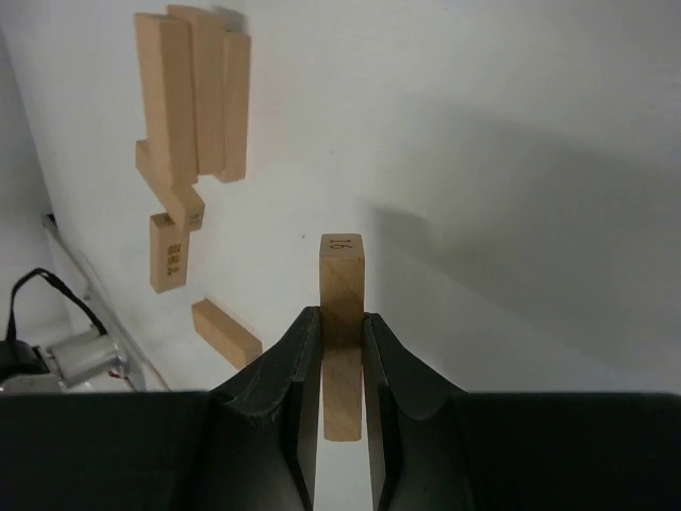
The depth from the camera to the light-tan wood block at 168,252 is 12.5 in.
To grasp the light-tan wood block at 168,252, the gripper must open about 1.1 in.
